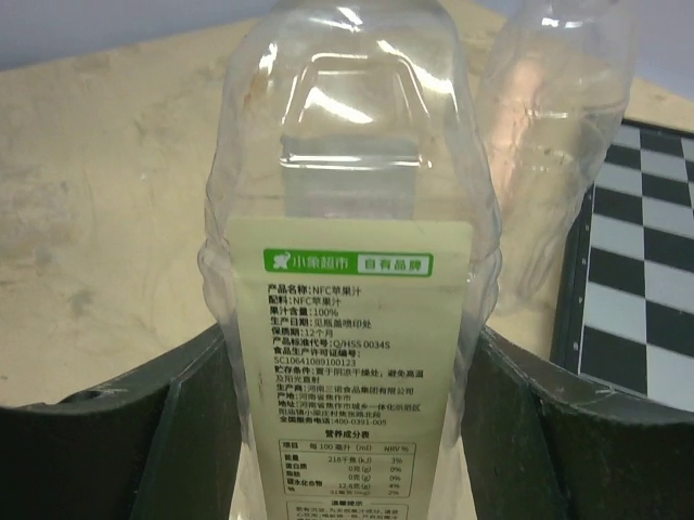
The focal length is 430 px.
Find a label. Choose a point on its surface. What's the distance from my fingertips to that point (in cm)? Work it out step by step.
Where the fingertips would meet: pixel (351, 317), depth ≈ 14.9 cm
Label: pixel (350, 303), depth ≈ 9.0 cm
Ahead = object depth − fingertip depth = 9.0 − 14.9 = -5.9 cm
Right of the fingertips ≈ 0.0 cm
Down from the fingertips ≈ -1.0 cm
Straight-line distance = √(ahead² + right² + down²) = √((-5.9)² + 0.0² + (-1.0)²) = 6.0 cm
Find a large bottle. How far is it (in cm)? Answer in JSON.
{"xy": [350, 257], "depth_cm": 8.7}
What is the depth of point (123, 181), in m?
0.36
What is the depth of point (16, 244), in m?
0.31
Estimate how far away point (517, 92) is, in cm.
17.7
